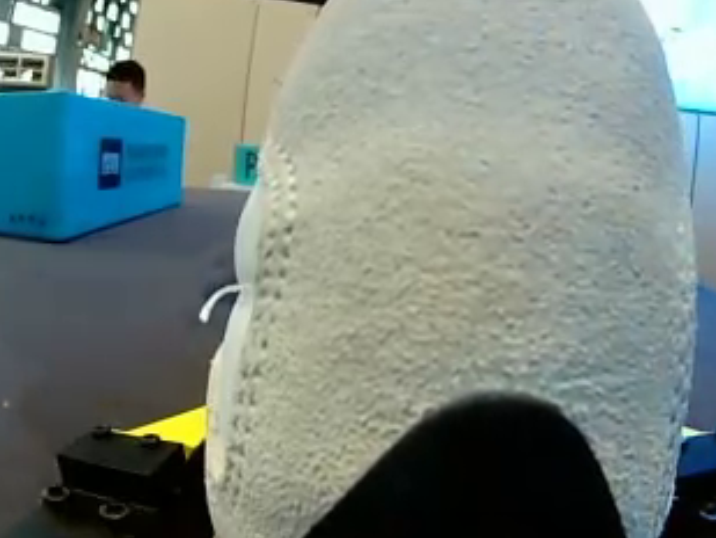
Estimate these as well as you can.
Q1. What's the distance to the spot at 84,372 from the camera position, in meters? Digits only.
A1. 0.188

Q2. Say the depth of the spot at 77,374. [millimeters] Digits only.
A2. 185

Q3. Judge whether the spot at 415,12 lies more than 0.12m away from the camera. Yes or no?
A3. No.

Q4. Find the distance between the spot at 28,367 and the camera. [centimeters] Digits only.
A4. 17.9

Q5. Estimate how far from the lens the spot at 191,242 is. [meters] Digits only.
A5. 0.478

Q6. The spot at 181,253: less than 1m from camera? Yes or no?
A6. Yes.

